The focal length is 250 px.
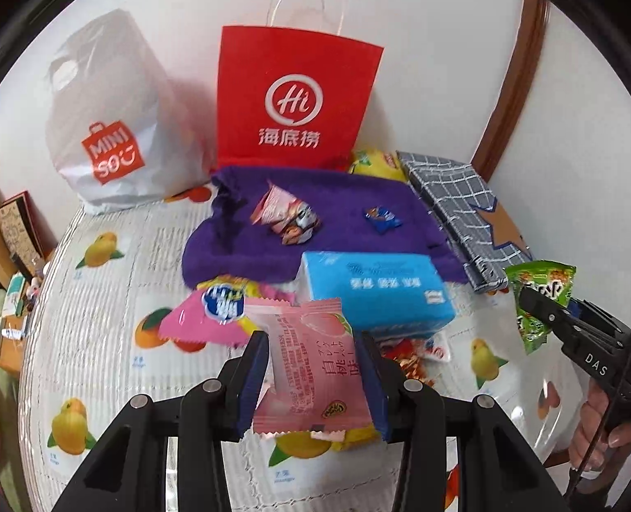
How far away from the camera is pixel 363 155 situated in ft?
1.529

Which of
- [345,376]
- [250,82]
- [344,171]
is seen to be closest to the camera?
[345,376]

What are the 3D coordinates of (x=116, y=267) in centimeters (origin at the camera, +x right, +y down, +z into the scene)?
(-25.6, 0.9, 25.1)

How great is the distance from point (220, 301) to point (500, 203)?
62.9 cm

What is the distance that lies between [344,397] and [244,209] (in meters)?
0.318

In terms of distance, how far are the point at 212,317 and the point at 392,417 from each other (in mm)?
163

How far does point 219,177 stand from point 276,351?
0.321 metres

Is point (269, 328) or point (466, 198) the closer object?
point (269, 328)

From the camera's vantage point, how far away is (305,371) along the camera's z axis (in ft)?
0.312

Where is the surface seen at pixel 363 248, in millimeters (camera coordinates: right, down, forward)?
(67, -12, 351)

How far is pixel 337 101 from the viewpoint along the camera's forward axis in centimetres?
33.3

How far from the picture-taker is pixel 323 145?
1.277ft

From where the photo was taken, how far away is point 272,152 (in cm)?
38.3

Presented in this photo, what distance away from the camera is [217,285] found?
0.200 metres

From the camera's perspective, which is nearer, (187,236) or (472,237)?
(187,236)

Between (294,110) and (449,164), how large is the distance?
1.292ft

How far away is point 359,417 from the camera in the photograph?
0.293ft

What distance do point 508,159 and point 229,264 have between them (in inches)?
29.76

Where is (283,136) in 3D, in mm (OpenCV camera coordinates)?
(-50, -190, 366)

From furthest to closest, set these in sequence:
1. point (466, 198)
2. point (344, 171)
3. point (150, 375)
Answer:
point (466, 198), point (344, 171), point (150, 375)

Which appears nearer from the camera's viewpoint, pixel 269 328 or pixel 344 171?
pixel 269 328

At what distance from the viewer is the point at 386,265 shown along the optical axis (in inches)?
9.94

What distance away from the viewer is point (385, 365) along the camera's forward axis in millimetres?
84
